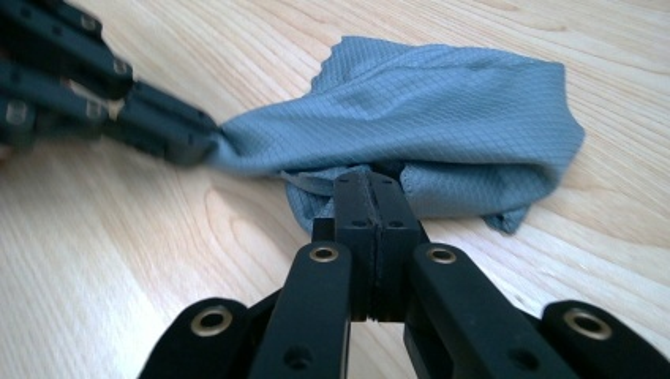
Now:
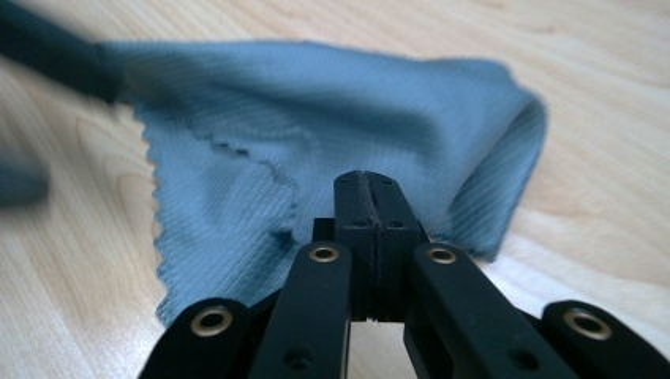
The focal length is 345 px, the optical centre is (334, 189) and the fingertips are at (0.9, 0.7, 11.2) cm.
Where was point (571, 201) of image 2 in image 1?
[583, 176]
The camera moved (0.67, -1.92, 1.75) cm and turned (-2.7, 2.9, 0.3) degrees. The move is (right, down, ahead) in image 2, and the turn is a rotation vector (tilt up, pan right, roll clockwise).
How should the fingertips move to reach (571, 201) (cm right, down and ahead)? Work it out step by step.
Match in image 1: (583, 176)
Lens distortion: small
Without the rotation = (583, 176) rotated by (2.7, -2.9, -0.3) degrees = (558, 159)
Shift in y = 159 - 201 = -42 px
Pixels from centre = 159 - 189 = -30 px
Depth = (focal length * move down - pixels from centre * move ahead) / shift = (345 * (-1.92) - (-30) * 1.75) / (-42) = (-662.4 - (-52.5)) / (-42) = -609.9 / (-42) = 14.5 cm
Right of the camera = (x - centre x) * depth / focal length = (571 - 334) * 14.5 / 345 = 10.0 cm
Down from the camera = (y - centre y) * depth / focal length = (201 - 189) * 14.5 / 345 = 0.5 cm
Offset = (right, down, depth) - fingertips = (10.0, 0.5, 14.5) - (0.9, 0.7, 11.2) = (9.1, -0.2, 3.3) cm
Between the fingers? no
